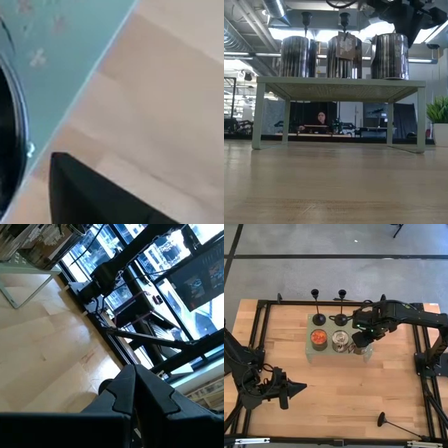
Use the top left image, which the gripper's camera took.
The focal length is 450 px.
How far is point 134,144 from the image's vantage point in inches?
14.11

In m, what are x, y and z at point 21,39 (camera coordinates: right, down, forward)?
(-0.037, -0.030, 0.183)

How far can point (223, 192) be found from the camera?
387mm

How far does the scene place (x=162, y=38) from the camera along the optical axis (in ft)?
1.117

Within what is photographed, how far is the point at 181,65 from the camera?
13.78 inches

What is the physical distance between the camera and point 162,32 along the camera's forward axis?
13.37 inches

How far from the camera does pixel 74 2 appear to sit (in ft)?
0.602

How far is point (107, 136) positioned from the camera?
35.1 centimetres

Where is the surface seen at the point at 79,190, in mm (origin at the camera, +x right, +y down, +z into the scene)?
(-6, 15, 86)

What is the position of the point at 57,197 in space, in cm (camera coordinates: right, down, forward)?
(-1.2, 1.9, 10.2)

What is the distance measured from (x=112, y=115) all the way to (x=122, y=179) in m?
0.052

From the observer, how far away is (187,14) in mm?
340

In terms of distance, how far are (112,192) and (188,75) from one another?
275 mm

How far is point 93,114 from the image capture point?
13.54 inches
